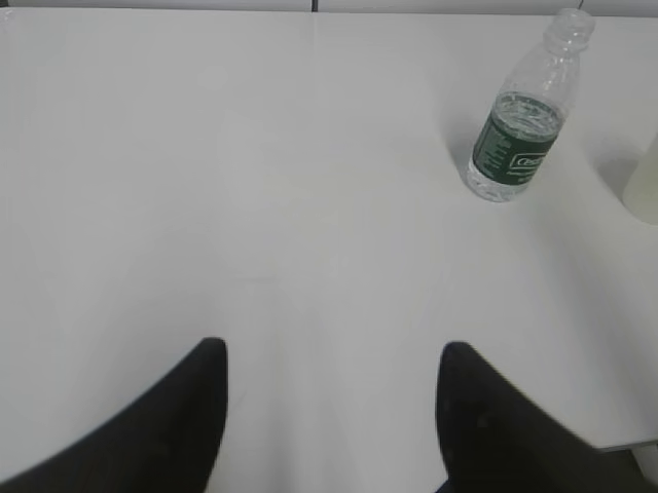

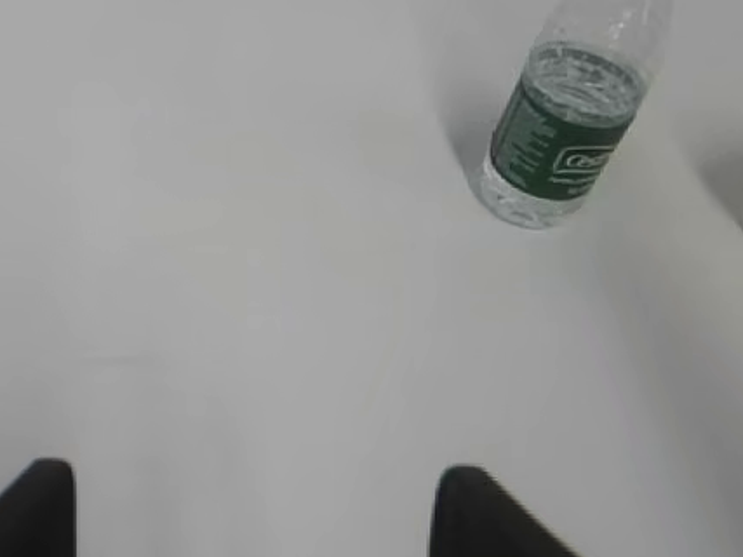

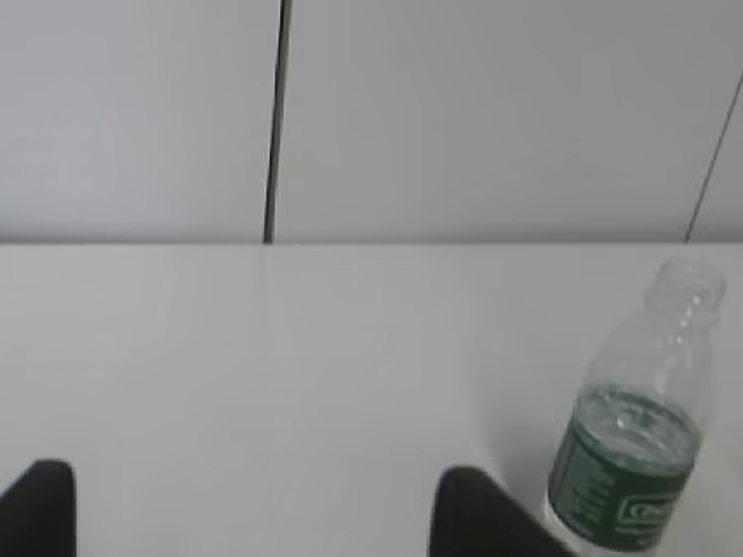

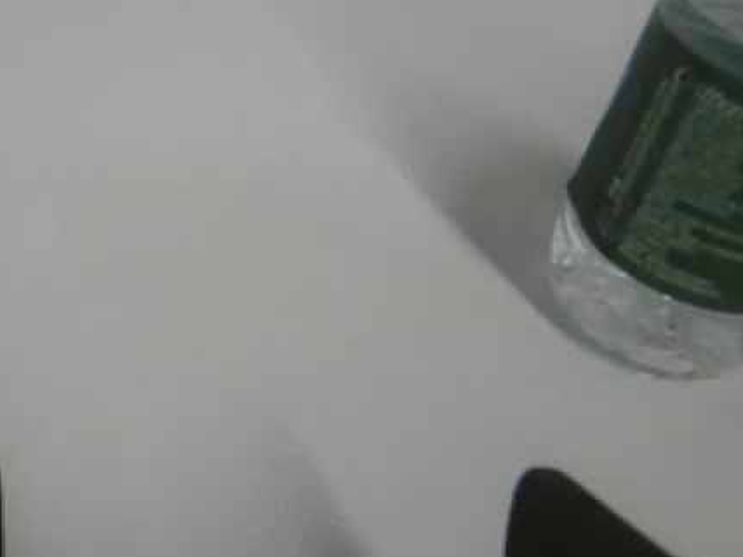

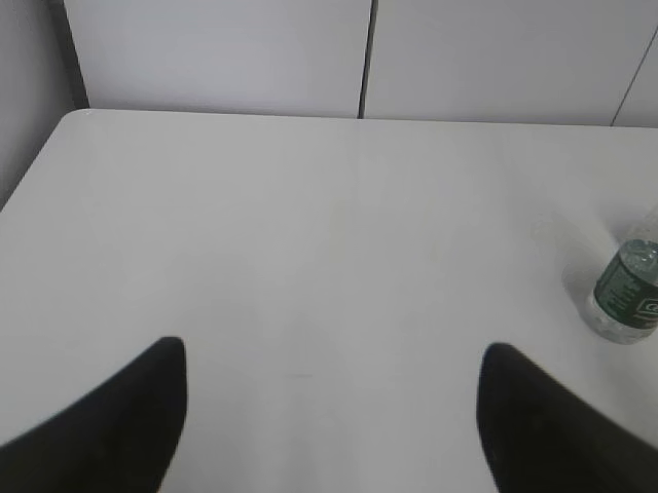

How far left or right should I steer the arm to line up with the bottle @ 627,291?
Maybe 24.4 cm right.
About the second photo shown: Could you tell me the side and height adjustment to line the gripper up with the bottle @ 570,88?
Jog 15.2 cm right and 0.8 cm up.
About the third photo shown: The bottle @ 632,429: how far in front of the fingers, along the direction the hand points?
26.0 cm ahead.
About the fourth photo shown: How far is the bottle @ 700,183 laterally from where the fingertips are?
Maybe 8.9 cm right.
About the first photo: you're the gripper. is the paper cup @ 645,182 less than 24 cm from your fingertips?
No
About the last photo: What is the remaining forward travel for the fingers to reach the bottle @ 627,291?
27.8 cm more.
